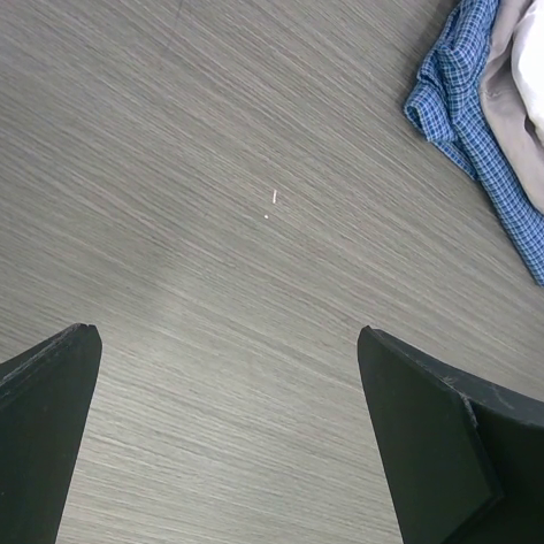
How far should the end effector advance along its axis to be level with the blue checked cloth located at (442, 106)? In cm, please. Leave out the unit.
28.2
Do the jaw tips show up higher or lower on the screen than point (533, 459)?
higher
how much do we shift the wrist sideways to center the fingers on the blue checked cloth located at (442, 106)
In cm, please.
right 18.4
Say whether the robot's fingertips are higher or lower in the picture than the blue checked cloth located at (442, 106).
lower
